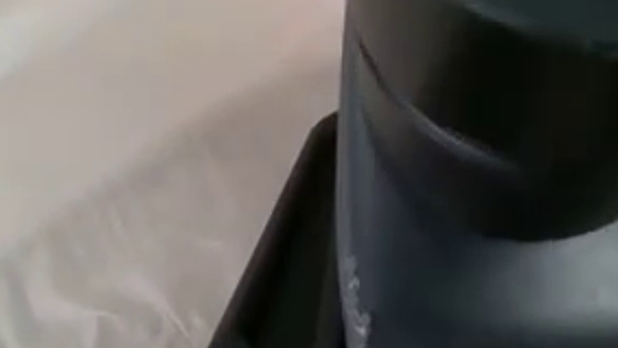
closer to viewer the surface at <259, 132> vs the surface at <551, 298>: the surface at <551, 298>
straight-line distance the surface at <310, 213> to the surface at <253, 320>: 1.9 centimeters
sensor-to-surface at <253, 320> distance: 8.8 centimeters
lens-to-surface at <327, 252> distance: 9.5 centimeters
